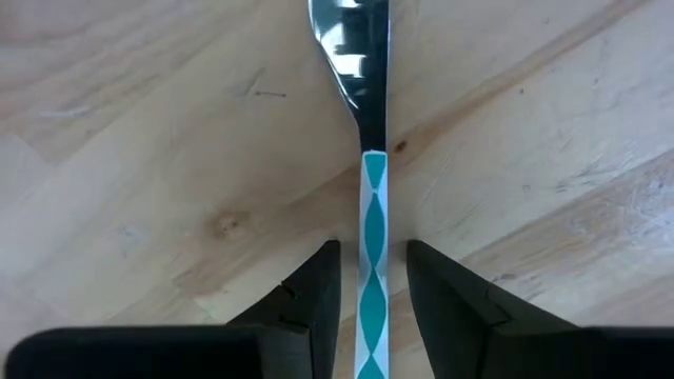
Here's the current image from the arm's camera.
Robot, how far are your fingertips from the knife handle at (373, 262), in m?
0.009 m

